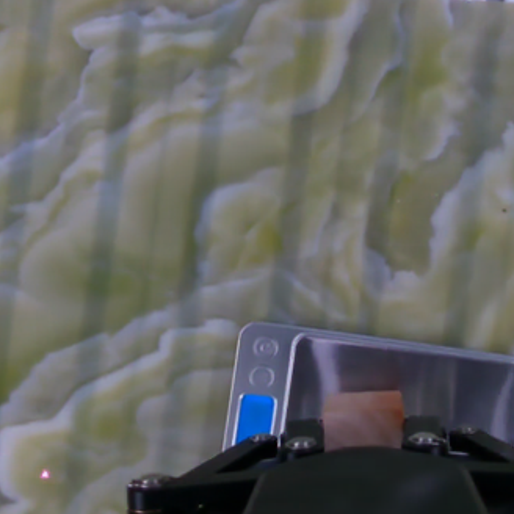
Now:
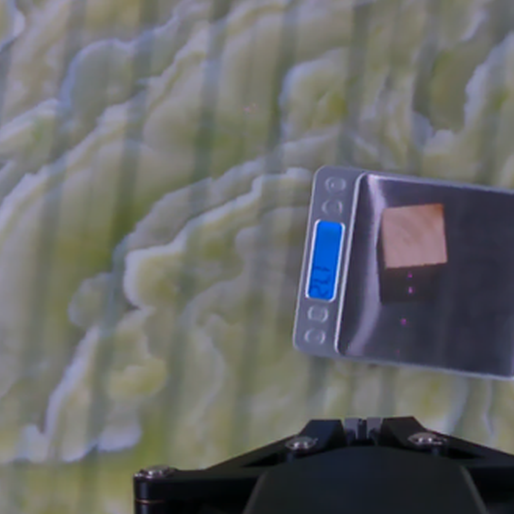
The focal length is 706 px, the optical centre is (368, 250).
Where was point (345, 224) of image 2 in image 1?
[278, 399]
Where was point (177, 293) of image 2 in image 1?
[63, 482]
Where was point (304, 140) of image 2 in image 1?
[228, 283]
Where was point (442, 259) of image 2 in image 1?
hidden
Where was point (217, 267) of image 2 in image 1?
[113, 447]
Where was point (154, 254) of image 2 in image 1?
[33, 432]
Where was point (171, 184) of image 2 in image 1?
[55, 340]
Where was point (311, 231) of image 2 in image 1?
[233, 408]
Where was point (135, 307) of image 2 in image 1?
[9, 501]
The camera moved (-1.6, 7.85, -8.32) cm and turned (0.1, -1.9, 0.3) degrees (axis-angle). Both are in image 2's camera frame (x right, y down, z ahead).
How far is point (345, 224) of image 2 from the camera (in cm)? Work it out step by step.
In image 1: (278, 399)
Lens distortion: small
With the camera's turn undone = (278, 399) rotated by (-0.1, 1.9, -0.3) degrees = (302, 400)
Shift in y = 400 - 224 = 176 px
Pixels from centre = 400 - 250 = 150 px
Depth = (focal length × move down - pixels from centre × move ahead) / shift = (706 × 7.85 - 150 × (-8.32)) / 176 = (5542.1 - (-1248)) / 176 = 6790.1 / 176 = 38.6 cm
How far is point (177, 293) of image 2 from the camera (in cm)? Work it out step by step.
In image 1: (63, 482)
Lens distortion: small
With the camera's turn undone = (63, 482) rotated by (-0.1, 1.9, -0.3) degrees = (91, 482)
Shift in y = 482 - 293 = 189 px
Pixels from centre = 482 - 250 = 232 px
Depth = (focal length × move down - pixels from centre × move ahead) / shift = (706 × 7.85 - 232 × (-8.32)) / 189 = (5542.1 - (-1930.24)) / 189 = 7472.34 / 189 = 39.5 cm
